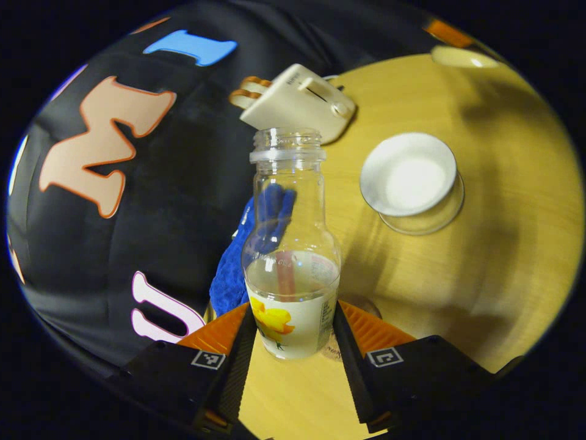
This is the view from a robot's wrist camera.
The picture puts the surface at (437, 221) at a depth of 142 millimetres.
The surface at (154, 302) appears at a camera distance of 388 millimetres.
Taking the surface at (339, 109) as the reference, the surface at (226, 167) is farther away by 184 millimetres.
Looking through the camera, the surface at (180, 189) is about 399 millimetres away.
